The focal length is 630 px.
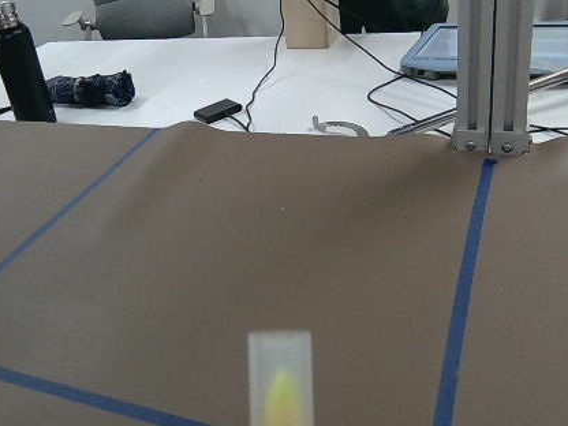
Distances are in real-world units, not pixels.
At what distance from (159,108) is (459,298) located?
2.511ft

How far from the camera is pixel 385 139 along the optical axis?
2.126ft

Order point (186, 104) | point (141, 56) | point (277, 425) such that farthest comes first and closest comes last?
1. point (141, 56)
2. point (186, 104)
3. point (277, 425)

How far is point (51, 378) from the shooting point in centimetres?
44.7

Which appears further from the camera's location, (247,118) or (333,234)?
(247,118)

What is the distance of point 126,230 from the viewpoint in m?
0.593

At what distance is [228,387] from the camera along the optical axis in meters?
0.416

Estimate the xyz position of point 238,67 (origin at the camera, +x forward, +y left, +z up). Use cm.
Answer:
(119.9, 8.8, 28.1)

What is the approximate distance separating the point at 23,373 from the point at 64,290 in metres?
0.090

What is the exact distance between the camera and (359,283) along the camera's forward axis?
1.570ft

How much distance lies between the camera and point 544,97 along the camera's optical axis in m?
0.865

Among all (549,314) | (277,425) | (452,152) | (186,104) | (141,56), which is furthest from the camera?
(141,56)

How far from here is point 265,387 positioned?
0.229 m

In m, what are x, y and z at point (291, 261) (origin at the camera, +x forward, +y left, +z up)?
(0.513, -0.006, -0.039)

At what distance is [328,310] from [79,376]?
0.183 metres

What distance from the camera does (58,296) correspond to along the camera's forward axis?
20.66 inches

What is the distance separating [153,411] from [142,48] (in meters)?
1.150

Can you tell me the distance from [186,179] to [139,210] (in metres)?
0.064

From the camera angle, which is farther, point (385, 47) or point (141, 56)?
point (141, 56)

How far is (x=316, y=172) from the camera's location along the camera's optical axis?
0.619 meters

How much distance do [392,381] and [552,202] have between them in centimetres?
21.9

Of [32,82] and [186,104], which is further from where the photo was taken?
[186,104]

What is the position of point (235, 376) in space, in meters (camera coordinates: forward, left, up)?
(0.423, 0.032, -0.108)
